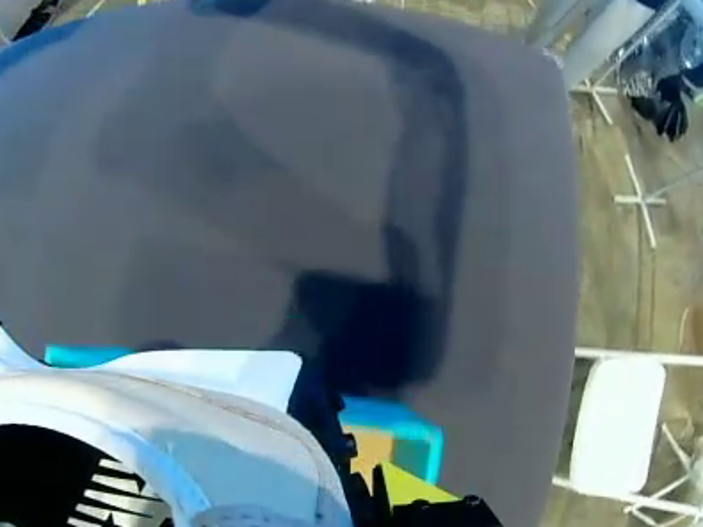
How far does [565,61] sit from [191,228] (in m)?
1.699

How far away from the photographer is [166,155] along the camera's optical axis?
0.467 meters

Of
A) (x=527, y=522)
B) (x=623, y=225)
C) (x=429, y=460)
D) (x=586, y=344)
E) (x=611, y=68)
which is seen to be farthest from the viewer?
(x=611, y=68)

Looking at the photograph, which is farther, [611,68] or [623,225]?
[611,68]

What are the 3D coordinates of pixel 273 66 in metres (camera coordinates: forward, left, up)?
(0.512, 0.116, 0.305)

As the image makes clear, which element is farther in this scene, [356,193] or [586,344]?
[586,344]

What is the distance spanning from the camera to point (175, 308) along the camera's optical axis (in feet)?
1.377

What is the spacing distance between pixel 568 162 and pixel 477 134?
0.527 feet

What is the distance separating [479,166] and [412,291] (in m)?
0.207

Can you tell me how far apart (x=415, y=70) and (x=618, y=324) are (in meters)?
1.346

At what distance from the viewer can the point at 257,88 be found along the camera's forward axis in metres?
0.500

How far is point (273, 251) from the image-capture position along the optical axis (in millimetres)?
444

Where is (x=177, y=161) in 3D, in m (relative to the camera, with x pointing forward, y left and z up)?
(0.465, 0.236, 0.147)

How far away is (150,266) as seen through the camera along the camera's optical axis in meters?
0.430

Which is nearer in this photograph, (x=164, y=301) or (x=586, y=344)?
(x=164, y=301)

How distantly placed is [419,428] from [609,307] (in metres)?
1.406

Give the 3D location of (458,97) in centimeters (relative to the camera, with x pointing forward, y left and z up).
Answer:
(52.2, -16.1, 25.9)

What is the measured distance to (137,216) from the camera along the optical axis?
1.457ft

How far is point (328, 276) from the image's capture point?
0.442 meters

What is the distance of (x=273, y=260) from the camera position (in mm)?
442

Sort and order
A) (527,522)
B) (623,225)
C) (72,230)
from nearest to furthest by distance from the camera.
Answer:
(527,522), (72,230), (623,225)

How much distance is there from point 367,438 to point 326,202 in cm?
28.8

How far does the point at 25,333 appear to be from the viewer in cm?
39.2
